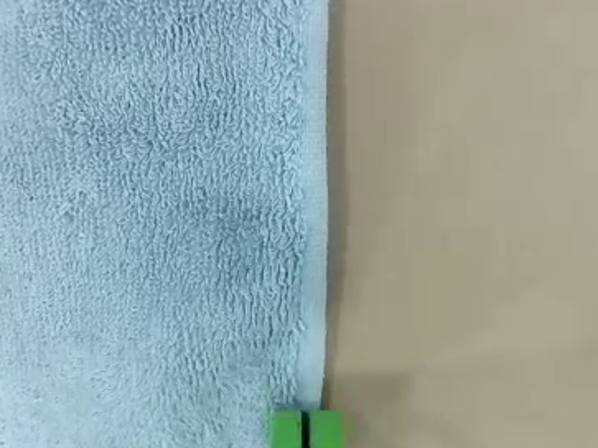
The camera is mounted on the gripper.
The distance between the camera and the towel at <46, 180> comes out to 14.1 centimeters.
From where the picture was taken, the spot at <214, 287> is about 14.6 centimeters away.
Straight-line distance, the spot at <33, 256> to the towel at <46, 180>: 2.1 centimeters.
